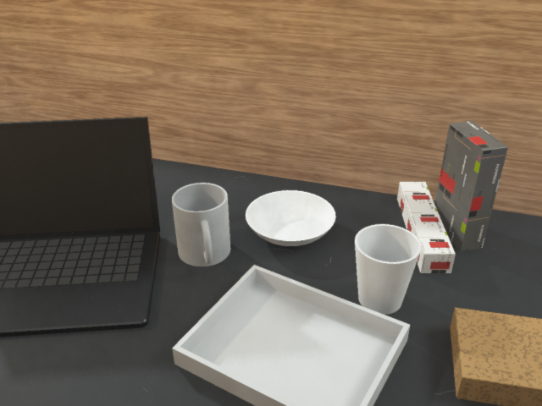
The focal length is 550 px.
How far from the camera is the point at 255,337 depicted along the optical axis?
2.328 feet

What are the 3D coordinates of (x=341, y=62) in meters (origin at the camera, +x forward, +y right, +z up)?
(1.194, 0.153, 0.306)

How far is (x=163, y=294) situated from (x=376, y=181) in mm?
699

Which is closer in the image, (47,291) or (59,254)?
(47,291)

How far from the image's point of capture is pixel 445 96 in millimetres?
1167

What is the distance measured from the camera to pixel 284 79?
4.117ft

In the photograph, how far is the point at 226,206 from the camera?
0.814 meters

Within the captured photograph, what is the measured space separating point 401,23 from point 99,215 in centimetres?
70.2

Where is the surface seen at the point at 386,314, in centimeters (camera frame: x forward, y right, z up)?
(74.7, 15.7, -15.1)

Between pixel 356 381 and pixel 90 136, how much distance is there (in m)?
0.515

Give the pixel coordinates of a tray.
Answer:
(292, 345)

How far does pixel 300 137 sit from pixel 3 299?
769 mm

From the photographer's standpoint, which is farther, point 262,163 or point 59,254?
point 262,163

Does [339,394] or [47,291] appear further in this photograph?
[47,291]

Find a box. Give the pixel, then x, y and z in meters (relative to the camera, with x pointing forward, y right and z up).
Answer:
[468, 183], at (0.810, 0.291, 0.028)

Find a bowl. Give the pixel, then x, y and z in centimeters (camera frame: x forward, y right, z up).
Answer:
[290,217], at (93.6, 3.4, -2.5)

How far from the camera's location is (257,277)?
79.3cm

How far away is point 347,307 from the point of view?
0.727 metres

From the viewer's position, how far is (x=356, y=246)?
2.338ft

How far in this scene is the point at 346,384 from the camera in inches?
25.48
